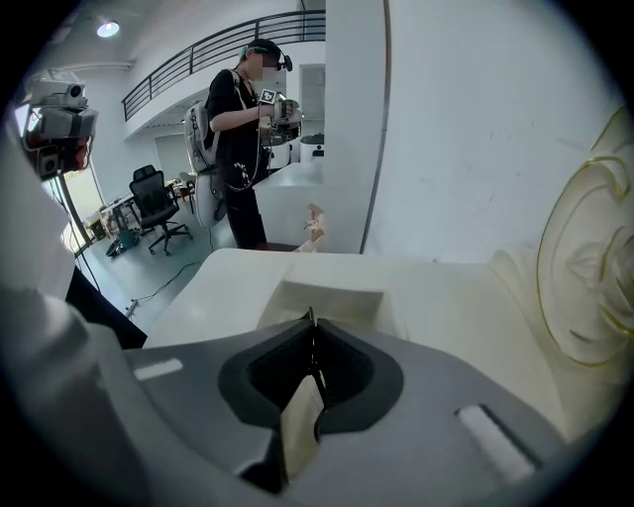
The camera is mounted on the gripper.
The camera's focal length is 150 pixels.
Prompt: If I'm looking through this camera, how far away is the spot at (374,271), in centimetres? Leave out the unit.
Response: 24.3

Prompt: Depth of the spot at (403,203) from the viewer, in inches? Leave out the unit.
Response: 17.0

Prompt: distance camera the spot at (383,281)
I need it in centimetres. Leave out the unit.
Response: 22.1

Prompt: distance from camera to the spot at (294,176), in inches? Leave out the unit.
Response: 35.4

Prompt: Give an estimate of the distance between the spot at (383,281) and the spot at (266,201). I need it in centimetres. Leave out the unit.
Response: 76.8

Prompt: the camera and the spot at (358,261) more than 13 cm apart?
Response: Yes.

